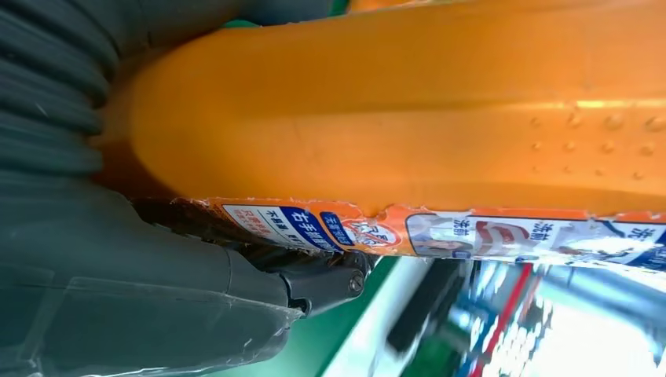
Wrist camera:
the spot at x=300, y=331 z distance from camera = 0.53 m
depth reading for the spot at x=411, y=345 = 0.64 m
